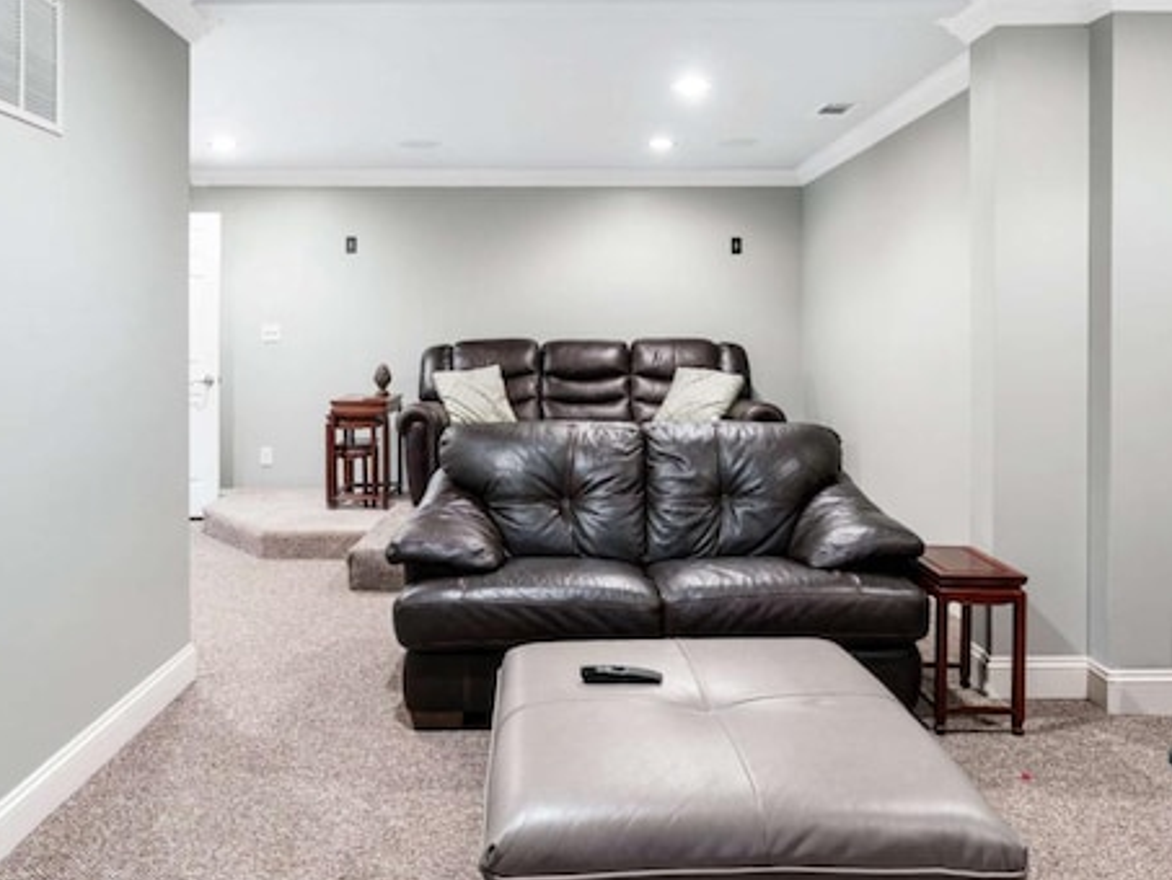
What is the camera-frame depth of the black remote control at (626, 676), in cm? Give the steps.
Opposite edges: (580, 674), (662, 675)
Actual size across the line of sight ≈ 19.4 cm
Size in the image = √((662 − 580)² + (675 − 674)²) = 82 px
Focal length ≈ 820 px
Distance = focal length × actual size / size in the image = 820 × 19.4 / 82 = 194.0 cm
